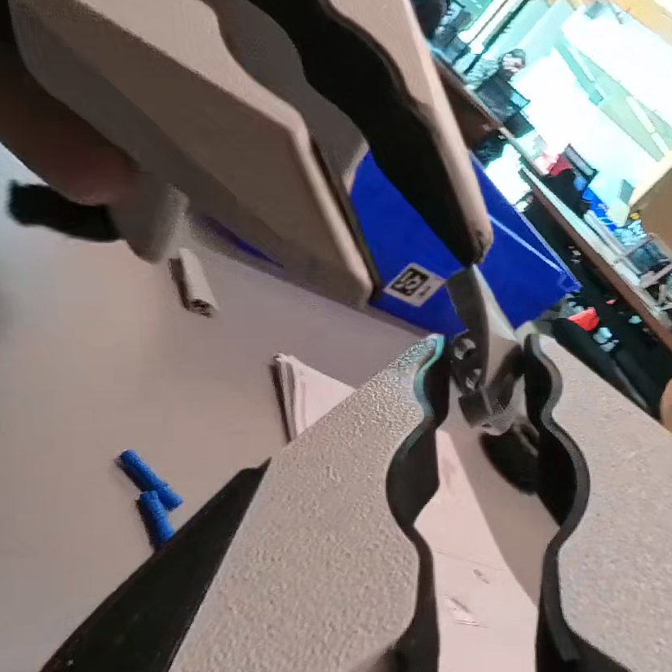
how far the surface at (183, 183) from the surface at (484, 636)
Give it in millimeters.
About 215 mm.

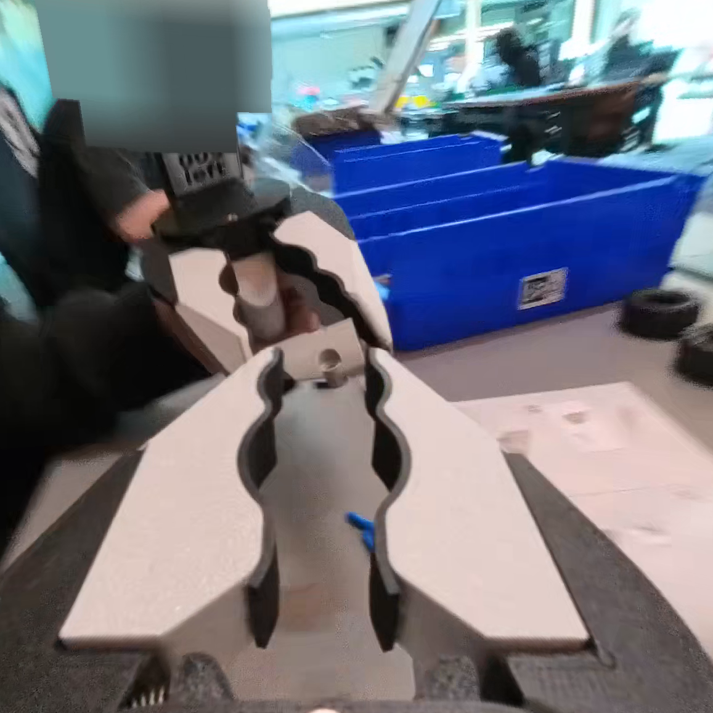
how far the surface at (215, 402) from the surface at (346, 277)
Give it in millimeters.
About 106 mm.

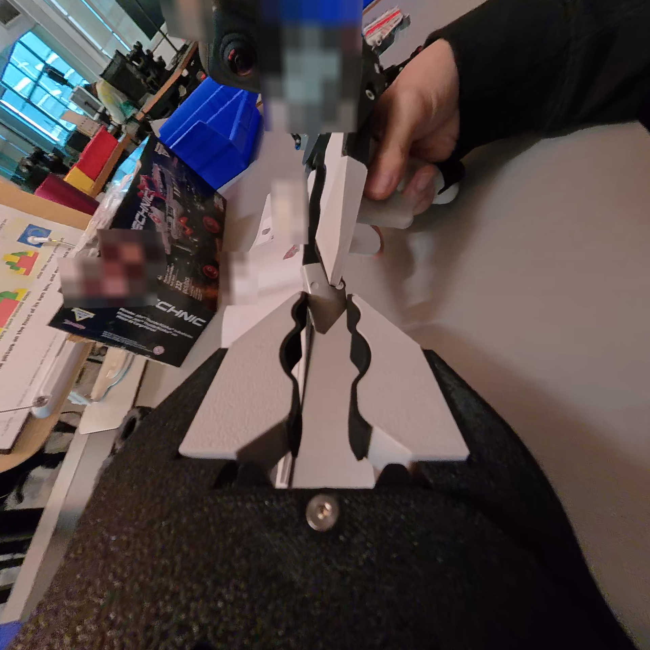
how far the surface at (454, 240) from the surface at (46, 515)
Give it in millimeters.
About 665 mm.

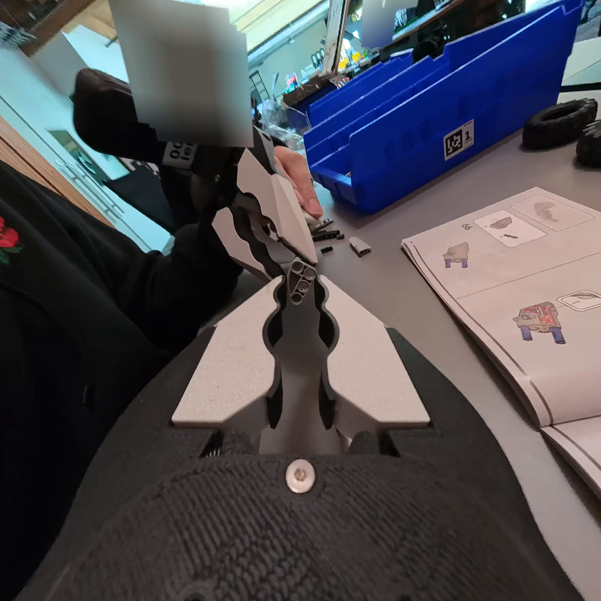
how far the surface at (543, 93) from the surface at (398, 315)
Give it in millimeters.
About 355 mm.

